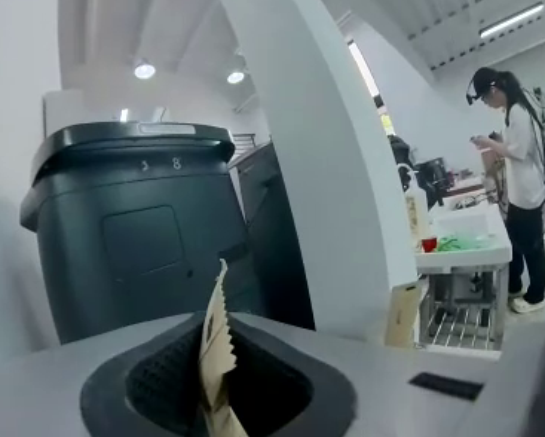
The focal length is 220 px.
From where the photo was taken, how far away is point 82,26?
235.8cm

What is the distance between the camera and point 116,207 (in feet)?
1.162

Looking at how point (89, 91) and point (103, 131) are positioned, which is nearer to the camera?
point (103, 131)

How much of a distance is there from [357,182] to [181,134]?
0.389m

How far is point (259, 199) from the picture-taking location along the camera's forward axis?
923mm

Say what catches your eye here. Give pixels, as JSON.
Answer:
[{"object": "thin brown-and-green toothbrush packet", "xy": [216, 336]}]

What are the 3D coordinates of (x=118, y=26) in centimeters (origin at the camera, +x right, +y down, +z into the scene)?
(-283.3, -394.3, 285.2)

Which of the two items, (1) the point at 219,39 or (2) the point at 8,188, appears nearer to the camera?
(2) the point at 8,188

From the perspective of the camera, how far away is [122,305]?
0.338 m

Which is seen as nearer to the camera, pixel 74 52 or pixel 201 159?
pixel 201 159

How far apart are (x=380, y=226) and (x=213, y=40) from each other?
6199 millimetres

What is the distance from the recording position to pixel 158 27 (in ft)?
11.190

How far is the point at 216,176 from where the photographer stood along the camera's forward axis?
56.7 cm

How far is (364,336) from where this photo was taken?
54.6 cm

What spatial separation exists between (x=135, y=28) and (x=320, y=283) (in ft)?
18.389

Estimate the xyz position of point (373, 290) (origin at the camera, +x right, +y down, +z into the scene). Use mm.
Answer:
(234, 162, 512)

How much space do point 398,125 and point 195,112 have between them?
16.541ft

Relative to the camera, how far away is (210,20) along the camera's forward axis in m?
3.837
